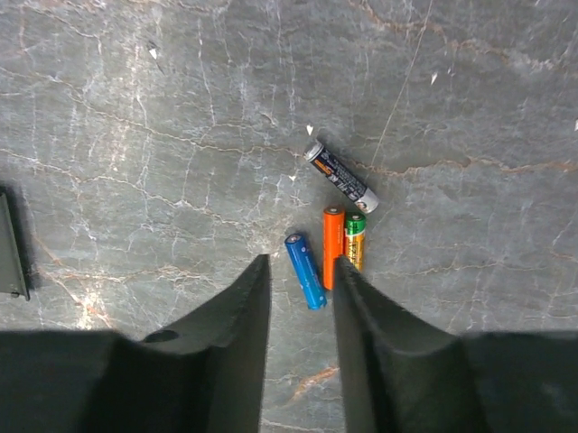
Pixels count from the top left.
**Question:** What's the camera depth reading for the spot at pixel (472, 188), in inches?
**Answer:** 7.3 in.

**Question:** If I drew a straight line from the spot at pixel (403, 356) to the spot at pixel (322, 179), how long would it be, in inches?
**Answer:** 5.8 in.

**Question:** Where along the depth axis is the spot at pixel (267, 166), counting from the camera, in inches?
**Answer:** 7.2 in.

